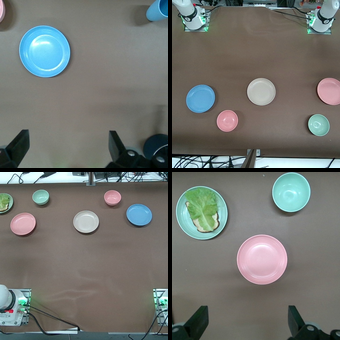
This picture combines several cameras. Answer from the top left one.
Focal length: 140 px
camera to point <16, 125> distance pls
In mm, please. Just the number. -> 603
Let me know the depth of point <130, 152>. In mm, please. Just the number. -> 106
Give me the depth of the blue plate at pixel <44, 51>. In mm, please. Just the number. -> 542
